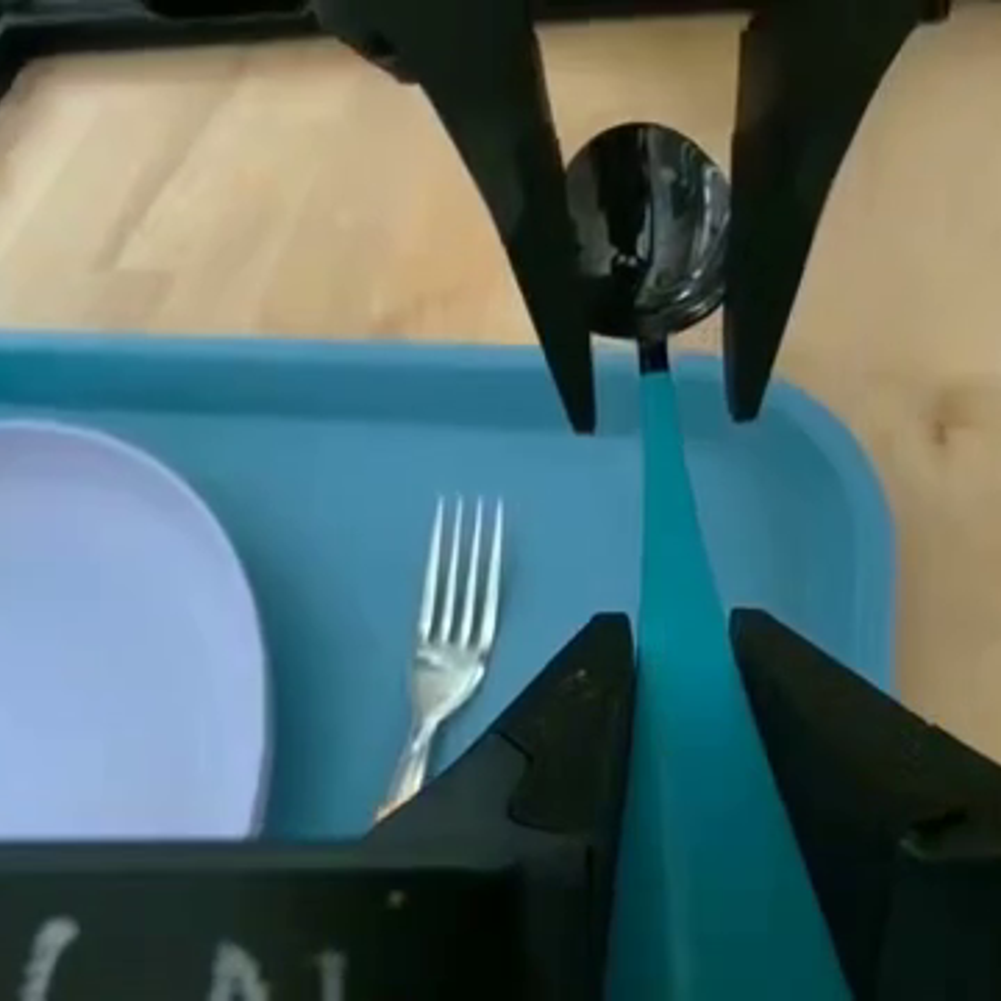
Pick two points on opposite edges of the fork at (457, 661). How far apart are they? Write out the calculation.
Physical size ≈ 2.2 cm
Opposite edges: (415, 654), (484, 667)
Apparent size = sqrt((484 - 415)^2 + (667 - 654)^2) = 70 px
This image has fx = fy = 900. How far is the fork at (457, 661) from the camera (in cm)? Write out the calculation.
Distance = focal length * physical size / apparent size = 900 * 2.2 / 70 = 28.3 cm
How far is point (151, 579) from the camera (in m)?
0.284
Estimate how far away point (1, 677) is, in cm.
29.0
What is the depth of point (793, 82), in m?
0.133
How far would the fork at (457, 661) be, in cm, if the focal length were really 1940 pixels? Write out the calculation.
Distance = focal length * physical size / apparent size = 1940 * 2.2 / 70 = 61.0 cm
